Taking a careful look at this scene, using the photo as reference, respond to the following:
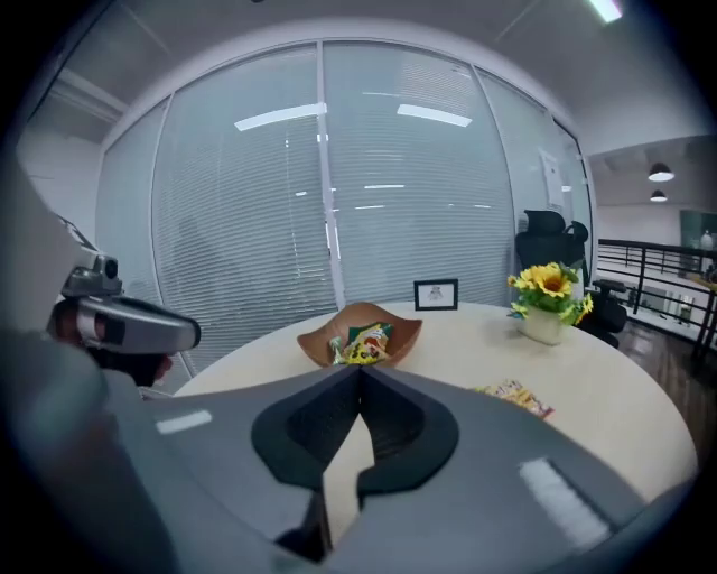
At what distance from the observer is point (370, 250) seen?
2.465 ft

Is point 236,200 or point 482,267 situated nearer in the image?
point 236,200

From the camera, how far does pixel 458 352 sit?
12.74 inches

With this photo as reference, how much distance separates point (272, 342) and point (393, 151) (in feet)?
3.063

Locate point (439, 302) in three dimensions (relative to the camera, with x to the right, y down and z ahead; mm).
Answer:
(279, 62, 562)

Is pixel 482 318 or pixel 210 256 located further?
pixel 210 256

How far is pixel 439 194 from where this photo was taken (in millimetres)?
732

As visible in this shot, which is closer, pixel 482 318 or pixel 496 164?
pixel 482 318

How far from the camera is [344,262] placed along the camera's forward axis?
750 millimetres

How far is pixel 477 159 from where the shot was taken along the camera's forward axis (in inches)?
27.99

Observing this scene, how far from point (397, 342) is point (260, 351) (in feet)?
1.227

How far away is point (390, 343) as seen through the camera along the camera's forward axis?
0.366 meters

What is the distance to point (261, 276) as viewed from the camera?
72.8 centimetres

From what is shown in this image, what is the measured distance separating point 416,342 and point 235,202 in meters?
0.939

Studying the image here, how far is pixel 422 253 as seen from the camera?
2.556 ft

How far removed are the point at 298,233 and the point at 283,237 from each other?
69mm

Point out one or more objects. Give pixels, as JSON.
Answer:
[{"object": "dark railing", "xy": [642, 278]}]

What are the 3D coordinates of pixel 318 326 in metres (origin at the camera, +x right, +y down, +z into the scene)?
(-0.143, 0.145, 0.562)
